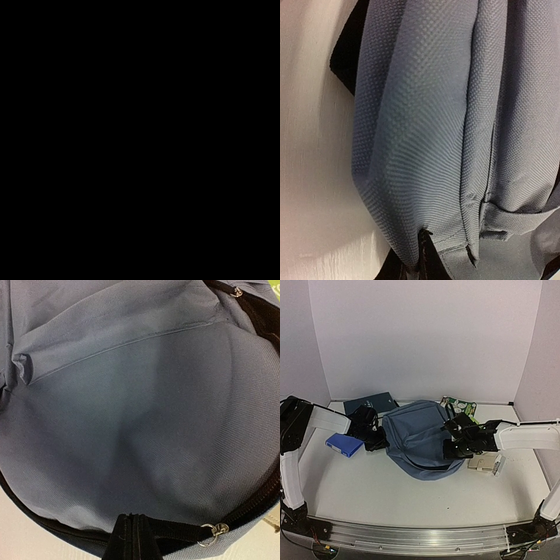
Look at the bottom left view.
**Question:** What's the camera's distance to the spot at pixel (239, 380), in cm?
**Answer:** That's 13.9 cm.

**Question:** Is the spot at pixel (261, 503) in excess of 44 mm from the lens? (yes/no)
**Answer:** Yes

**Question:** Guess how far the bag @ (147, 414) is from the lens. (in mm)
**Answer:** That's 161 mm.

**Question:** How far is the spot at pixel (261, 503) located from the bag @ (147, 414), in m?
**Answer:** Somewhere around 0.108 m.

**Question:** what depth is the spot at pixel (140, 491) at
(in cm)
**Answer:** Approximately 14.7 cm.

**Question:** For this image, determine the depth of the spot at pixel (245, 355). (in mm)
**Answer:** 140 mm or so.

